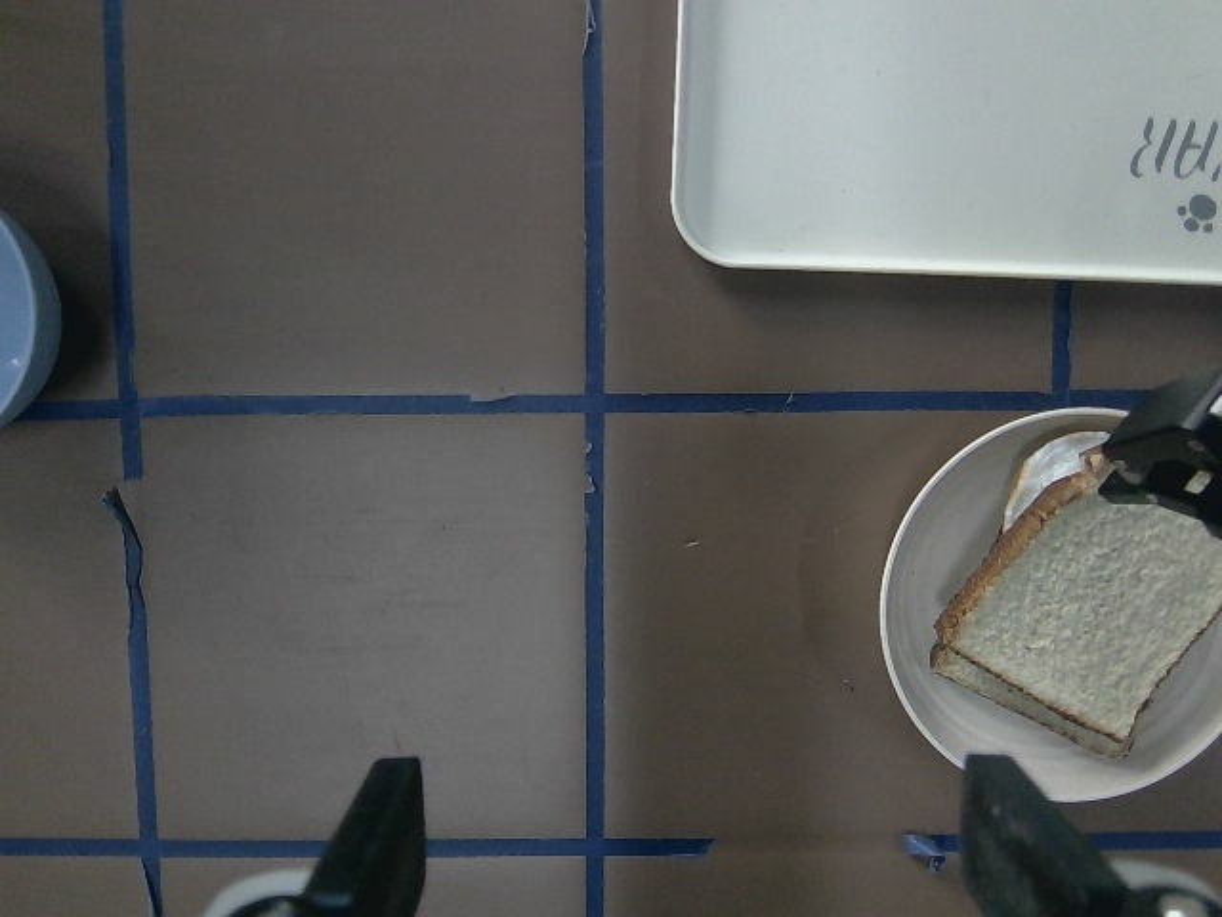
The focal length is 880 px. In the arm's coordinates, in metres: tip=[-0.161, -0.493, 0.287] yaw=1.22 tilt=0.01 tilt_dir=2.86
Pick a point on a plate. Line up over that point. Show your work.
Plate: at (917, 593)
Going straight down, the gripper lands at: (641, 516)
Error right in the picture ≈ 0.144 m
Error up in the picture ≈ -0.040 m
Picture right, in the arm's axes = (cos(yaw), sin(yaw)) = (cos(1.22), sin(1.22)) = (0.344, 0.939)
Picture up, in the arm's axes = (-sin(yaw), cos(yaw)) = (-0.939, 0.344)
Move = error right × picture right + error up × picture up = 0.144 × (0.344, 0.939) + (-0.040) × (-0.939, 0.344) = (0.087, 0.121) m
Target = tip + move = (-0.161, -0.493) + (0.087, 0.121) = (-0.074, -0.372) m
Distance to move = √(0.087² + 0.121²) = 0.149 m
Lined up already (within 0.02 m)? 0.149 ≥ 0.02, so no
